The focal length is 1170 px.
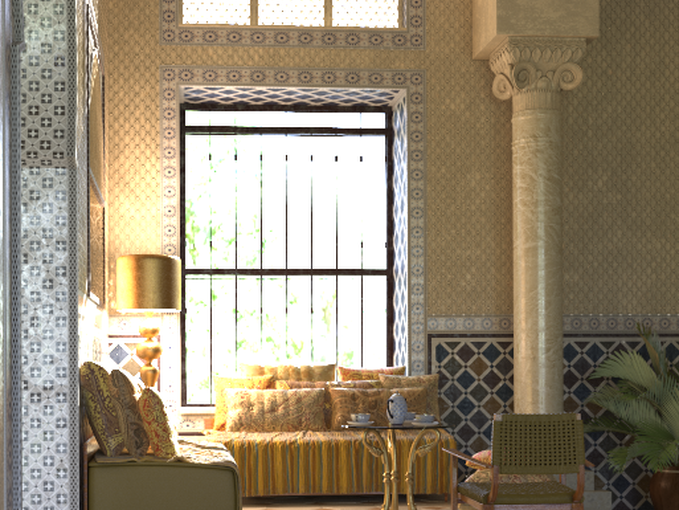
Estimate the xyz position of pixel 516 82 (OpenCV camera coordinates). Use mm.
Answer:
(2048, -1978, 14002)

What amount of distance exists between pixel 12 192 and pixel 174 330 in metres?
8.52

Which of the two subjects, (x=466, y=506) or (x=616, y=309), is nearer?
(x=466, y=506)

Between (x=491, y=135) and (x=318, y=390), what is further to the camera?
(x=491, y=135)

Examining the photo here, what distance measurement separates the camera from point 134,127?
563 inches

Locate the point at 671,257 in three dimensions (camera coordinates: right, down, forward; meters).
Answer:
(4.18, 0.05, 15.09)

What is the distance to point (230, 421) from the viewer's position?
527 inches

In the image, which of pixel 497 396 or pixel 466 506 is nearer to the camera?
pixel 466 506

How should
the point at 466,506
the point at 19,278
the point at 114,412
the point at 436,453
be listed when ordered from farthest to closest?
the point at 436,453 → the point at 466,506 → the point at 114,412 → the point at 19,278

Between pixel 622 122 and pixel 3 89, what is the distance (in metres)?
11.0

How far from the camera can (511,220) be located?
1486cm

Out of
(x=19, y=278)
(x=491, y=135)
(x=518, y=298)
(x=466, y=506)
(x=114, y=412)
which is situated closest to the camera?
(x=19, y=278)

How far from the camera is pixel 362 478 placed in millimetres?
12947

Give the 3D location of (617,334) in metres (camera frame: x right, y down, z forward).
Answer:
(3.48, 1.01, 14.90)

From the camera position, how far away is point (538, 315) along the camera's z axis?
545 inches

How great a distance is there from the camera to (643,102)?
600 inches

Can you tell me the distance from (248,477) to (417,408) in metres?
2.23

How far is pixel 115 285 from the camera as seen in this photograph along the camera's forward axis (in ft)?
46.2

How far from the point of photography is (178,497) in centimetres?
942

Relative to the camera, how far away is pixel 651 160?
15170 millimetres

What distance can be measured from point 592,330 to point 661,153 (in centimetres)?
241

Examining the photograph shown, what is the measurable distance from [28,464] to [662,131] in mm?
9583

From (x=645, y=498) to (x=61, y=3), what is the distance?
958cm
